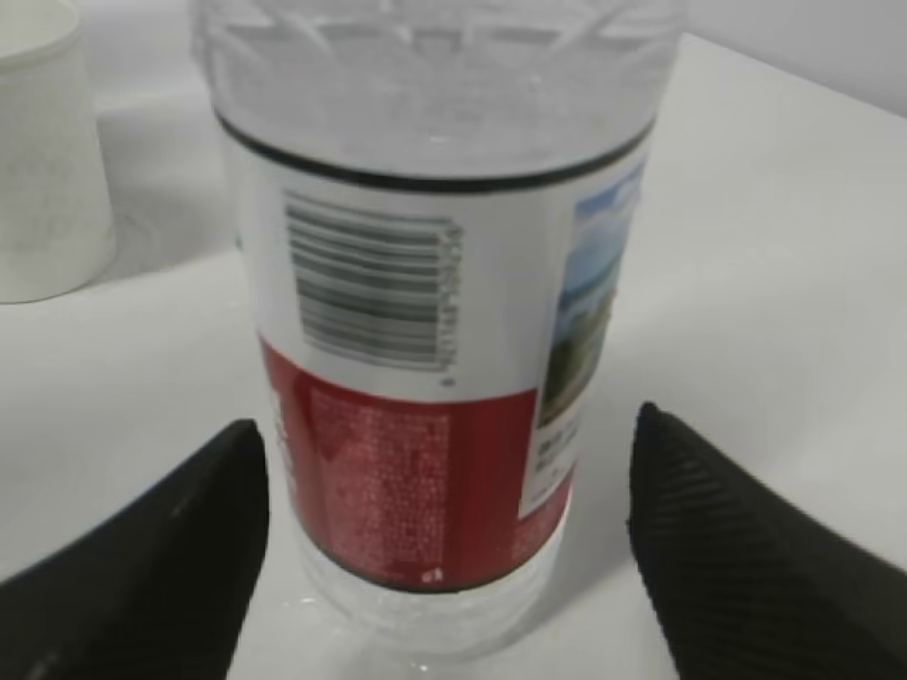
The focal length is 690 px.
<question>Looking down the gripper's axis, how far ahead of the tips is the cup?</question>
<answer>12.5 cm</answer>
<question>Which way to the cup from the tool tip, left or right?</question>
<answer>Left</answer>
